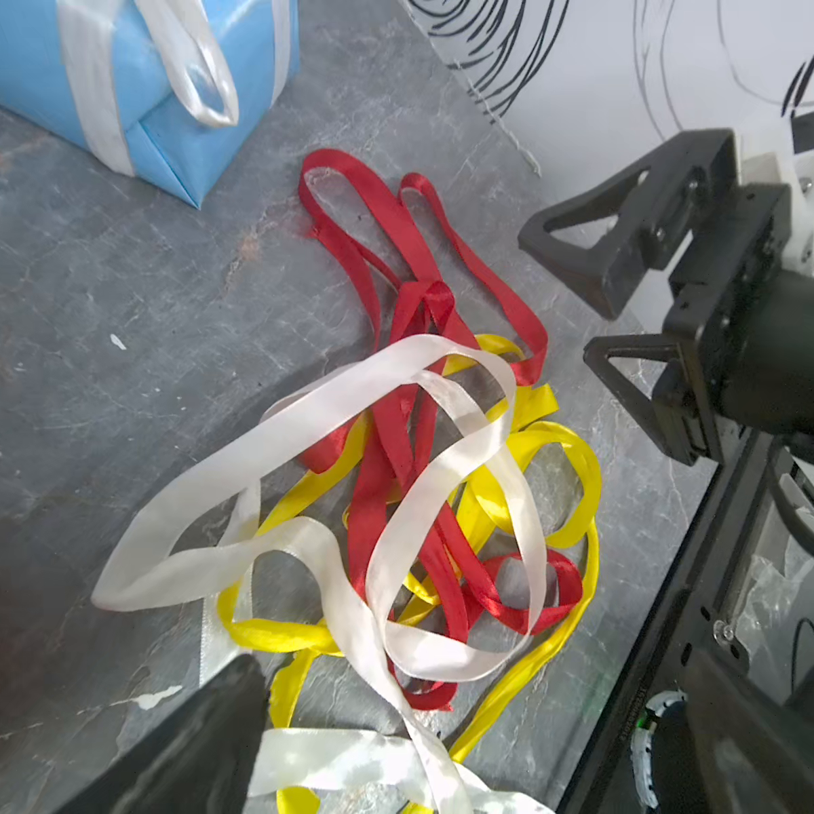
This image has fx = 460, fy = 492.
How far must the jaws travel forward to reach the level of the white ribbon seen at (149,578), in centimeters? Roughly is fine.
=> 7 centimeters
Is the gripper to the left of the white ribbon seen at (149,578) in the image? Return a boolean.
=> false
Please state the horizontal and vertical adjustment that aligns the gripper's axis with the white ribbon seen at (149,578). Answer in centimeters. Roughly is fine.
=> left: 12 centimeters / down: 4 centimeters
